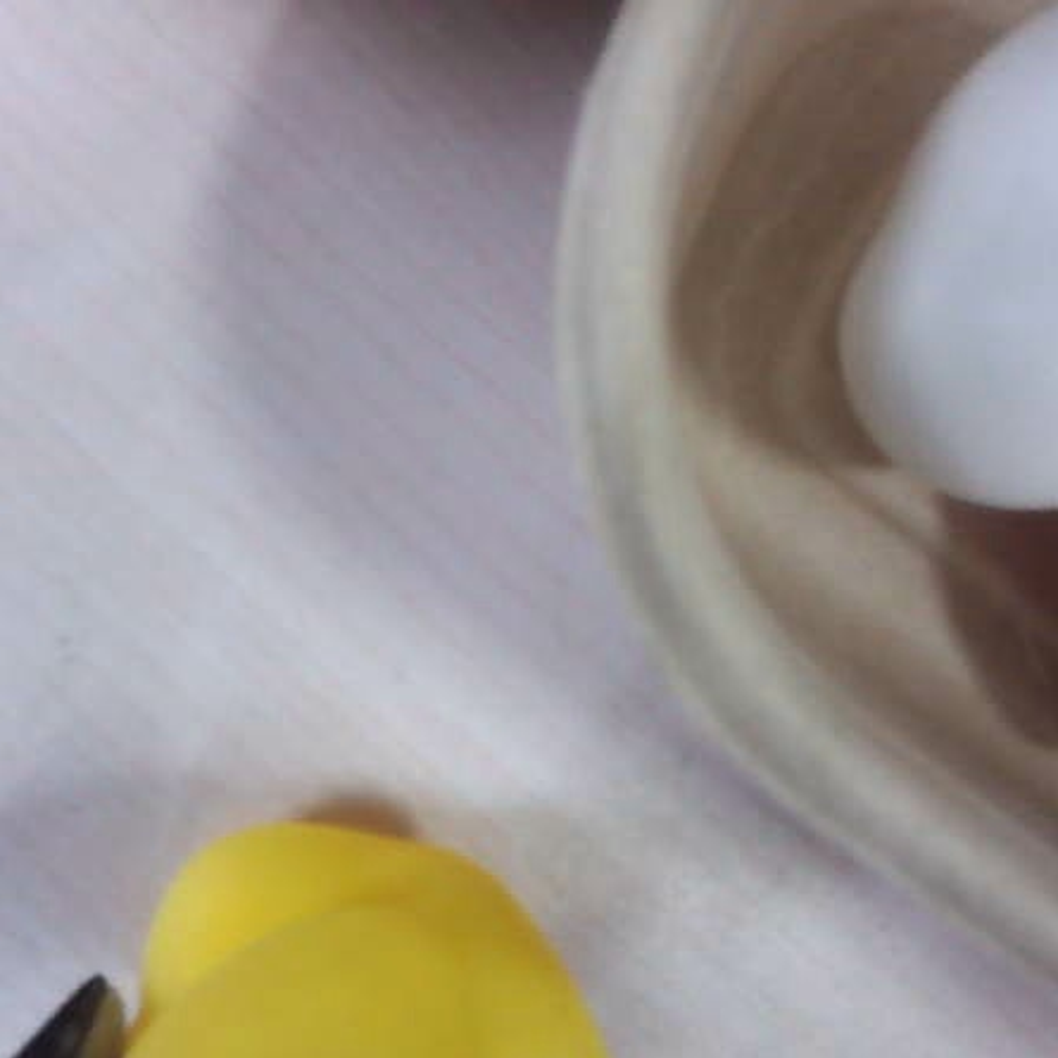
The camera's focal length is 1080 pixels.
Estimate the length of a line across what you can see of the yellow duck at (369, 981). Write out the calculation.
Physical span ≈ 3.7 cm
Edge pixels: (143, 981), (569, 981)
Apparent span = 569 - 143 = 426 px
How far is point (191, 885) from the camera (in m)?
0.102
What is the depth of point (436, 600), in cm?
11.3
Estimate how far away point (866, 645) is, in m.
0.117
